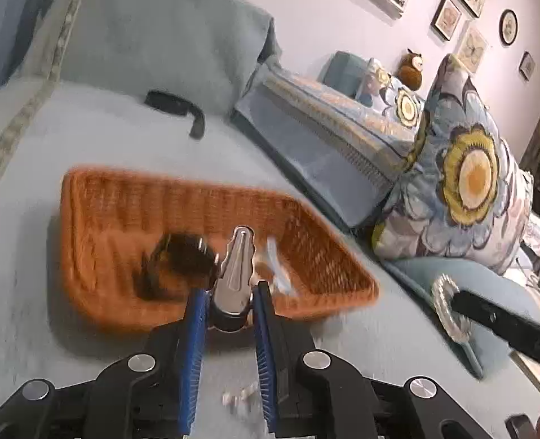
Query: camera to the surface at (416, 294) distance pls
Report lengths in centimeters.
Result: approximately 55.6 cm
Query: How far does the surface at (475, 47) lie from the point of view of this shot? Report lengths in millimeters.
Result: approximately 1750 mm
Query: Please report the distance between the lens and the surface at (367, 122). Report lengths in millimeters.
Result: approximately 784 mm
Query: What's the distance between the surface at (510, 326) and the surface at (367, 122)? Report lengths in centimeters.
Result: approximately 67.9 cm
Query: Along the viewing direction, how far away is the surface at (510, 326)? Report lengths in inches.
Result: approximately 7.1 in
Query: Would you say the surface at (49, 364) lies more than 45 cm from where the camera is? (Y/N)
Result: N
